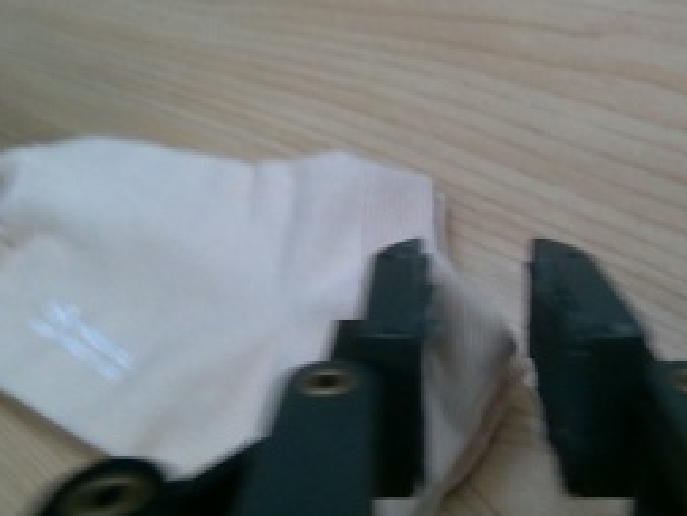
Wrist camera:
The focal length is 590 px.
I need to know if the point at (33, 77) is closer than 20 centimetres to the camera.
nope
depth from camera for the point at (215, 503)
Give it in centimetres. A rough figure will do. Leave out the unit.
6
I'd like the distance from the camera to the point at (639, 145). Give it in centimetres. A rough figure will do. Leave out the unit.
14
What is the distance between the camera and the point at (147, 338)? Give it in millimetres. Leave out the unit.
152
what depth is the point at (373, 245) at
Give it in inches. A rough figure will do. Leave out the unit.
5
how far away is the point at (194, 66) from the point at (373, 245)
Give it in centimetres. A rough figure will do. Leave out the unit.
14
